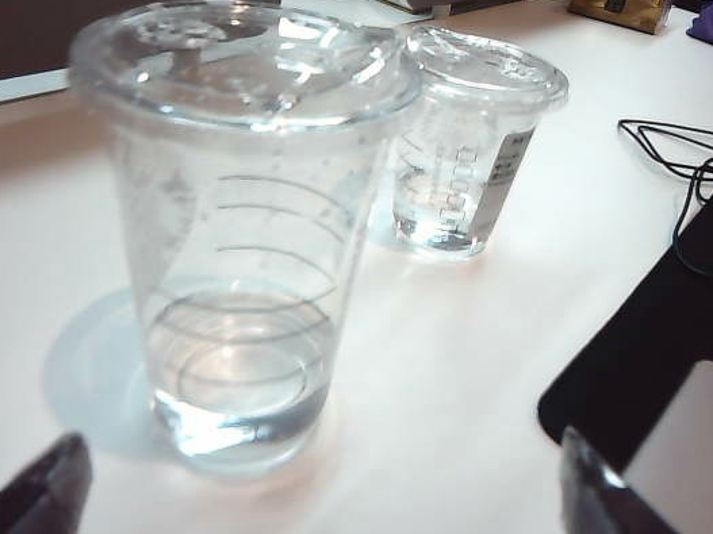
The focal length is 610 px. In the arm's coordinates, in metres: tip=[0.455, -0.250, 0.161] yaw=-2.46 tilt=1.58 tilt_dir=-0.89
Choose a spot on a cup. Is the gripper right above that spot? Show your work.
Cup: pixel (487, 91)
Where the gripper would land: below the picture
Error right in the picture ~ 0.061 m
Error up in the picture ~ 0.230 m
Picture right, in the arm's axes = (cos(yaw), sin(yaw)) = (cos(-2.46), sin(-2.46)) = (-0.777, -0.630)
Picture up, in the arm's axes = (-sin(yaw), cos(yaw)) = (0.630, -0.777)
Move = error right * picture right + error up * picture up = 0.061 * (-0.777, -0.630) + 0.230 * (0.630, -0.777) = (0.098, -0.217) m
New position = tip + move = (0.455, -0.250) + (0.098, -0.217) = (0.553, -0.467) m
Distance to move = sqrt(0.098**2 + (-0.217)**2) = 0.238 m
Lined up (within 0.02 m)? 0.238 >= 0.02, so no
